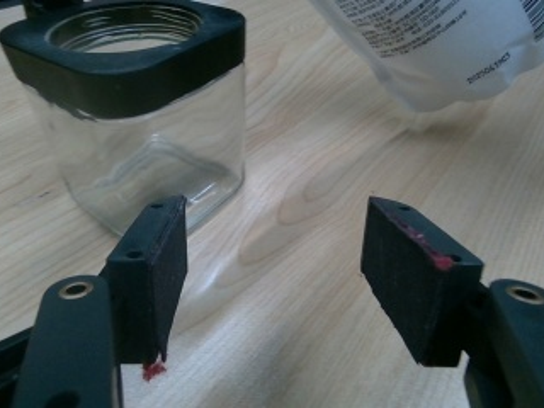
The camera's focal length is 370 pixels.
| pixel of the jar | (136, 111) |
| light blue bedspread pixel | not in view |
| the spot at pixel (232, 58) depth value | 5.4 inches |
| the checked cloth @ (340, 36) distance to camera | not in frame |
